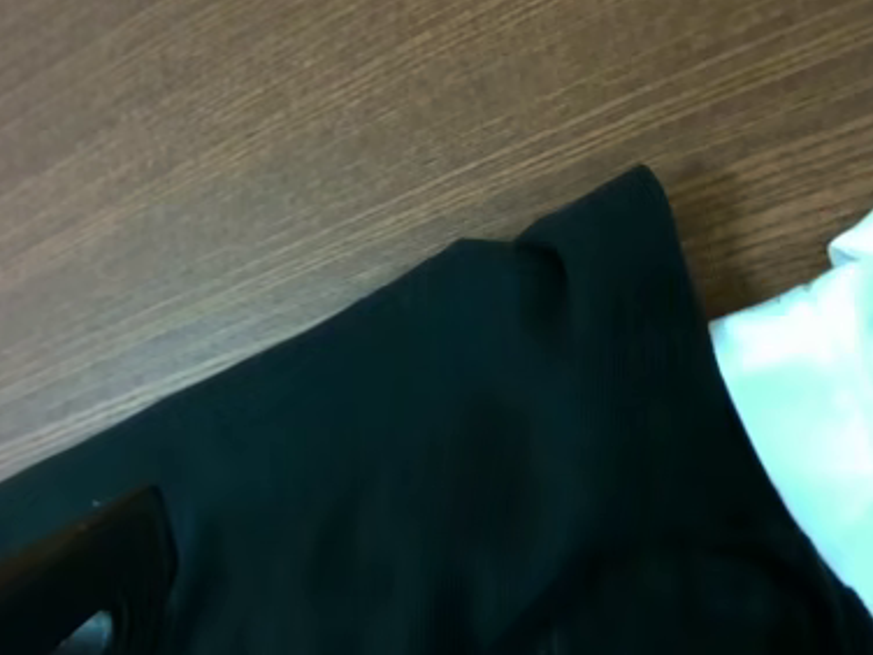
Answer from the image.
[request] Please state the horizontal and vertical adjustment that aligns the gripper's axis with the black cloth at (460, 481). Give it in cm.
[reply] Move the gripper 2.2cm left and 5.6cm down.
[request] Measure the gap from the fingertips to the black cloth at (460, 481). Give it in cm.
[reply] 9.2cm in a straight line.
